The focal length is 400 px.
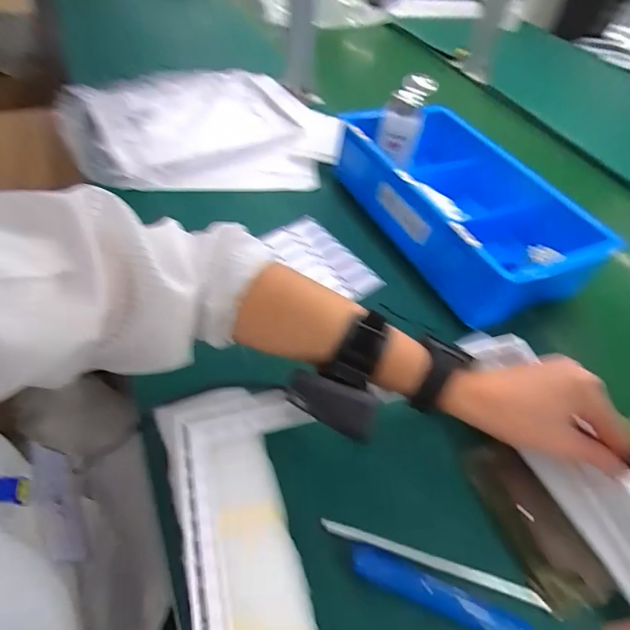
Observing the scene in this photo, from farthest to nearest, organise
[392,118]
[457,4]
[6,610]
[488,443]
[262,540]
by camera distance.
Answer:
1. [457,4]
2. [392,118]
3. [488,443]
4. [262,540]
5. [6,610]

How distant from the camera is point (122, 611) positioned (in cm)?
39.7

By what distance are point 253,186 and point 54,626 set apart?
547mm

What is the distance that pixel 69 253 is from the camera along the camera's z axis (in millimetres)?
245

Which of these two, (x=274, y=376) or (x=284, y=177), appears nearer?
(x=274, y=376)

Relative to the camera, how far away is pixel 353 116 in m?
0.581

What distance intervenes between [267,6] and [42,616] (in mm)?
1631

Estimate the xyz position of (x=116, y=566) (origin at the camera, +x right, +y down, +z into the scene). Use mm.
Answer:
(-202, 256, 408)

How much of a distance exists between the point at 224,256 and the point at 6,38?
152.5 centimetres

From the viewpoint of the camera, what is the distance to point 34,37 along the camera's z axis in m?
1.167

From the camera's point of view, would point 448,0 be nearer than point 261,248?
No

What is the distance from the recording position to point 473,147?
1.902 ft

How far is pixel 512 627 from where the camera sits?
29.1 centimetres

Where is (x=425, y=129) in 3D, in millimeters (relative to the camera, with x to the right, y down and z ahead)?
(155, -260, 562)

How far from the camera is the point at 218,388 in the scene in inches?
13.56

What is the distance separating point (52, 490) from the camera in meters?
0.330

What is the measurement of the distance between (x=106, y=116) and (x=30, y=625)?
2.387ft

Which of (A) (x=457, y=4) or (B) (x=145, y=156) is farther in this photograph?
(A) (x=457, y=4)

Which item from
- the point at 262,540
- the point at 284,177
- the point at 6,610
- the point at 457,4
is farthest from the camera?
the point at 457,4

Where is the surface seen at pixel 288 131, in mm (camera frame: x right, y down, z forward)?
(-47, -328, 714)

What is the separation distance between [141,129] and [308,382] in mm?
589

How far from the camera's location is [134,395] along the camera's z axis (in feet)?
1.130
